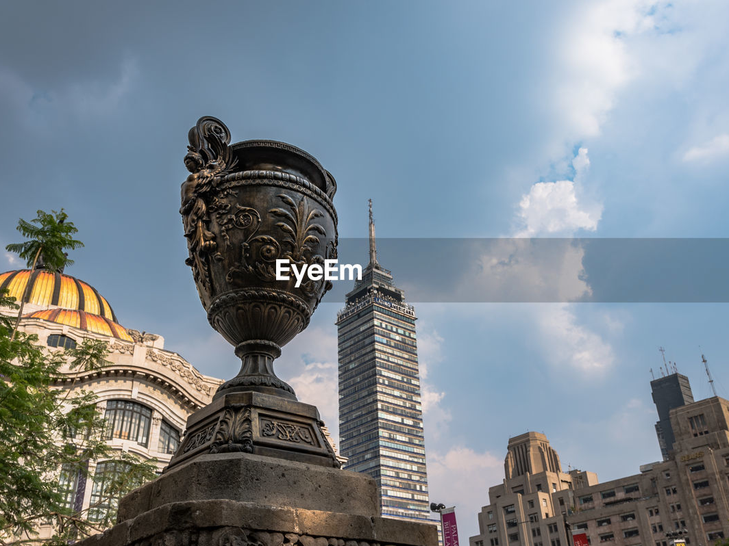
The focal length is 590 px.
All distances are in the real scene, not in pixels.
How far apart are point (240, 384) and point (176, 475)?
0.74 metres

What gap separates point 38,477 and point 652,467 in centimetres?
7930

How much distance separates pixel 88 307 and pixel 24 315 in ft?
29.5

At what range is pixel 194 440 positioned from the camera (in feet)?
12.7

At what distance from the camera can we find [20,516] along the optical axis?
43.6 ft

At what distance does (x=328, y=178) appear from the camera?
4.90 m

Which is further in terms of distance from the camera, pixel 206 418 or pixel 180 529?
pixel 206 418

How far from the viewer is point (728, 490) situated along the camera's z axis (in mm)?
65637

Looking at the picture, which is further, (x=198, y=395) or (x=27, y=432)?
(x=198, y=395)

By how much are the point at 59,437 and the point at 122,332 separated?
58.6 ft

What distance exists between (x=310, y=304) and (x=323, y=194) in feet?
2.81

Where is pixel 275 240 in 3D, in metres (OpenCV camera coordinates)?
(-0.61, -0.23, 4.09)

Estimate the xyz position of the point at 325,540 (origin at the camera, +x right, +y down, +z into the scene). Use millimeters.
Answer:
(-207, 1432, 3157)

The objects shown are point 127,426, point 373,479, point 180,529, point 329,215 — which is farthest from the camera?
point 127,426

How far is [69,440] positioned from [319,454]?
24897mm

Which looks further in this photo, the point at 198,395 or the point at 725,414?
the point at 725,414

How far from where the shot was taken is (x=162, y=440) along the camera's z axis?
3283cm

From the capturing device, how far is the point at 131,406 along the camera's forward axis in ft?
105

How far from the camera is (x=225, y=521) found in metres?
2.88

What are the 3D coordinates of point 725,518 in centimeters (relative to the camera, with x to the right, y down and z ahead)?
(3997, 2730, 6383)

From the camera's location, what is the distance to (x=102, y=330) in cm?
4068

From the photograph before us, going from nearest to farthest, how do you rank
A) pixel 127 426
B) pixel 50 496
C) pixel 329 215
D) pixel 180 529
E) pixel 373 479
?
pixel 180 529 → pixel 373 479 → pixel 329 215 → pixel 50 496 → pixel 127 426

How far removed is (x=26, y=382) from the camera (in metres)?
12.4
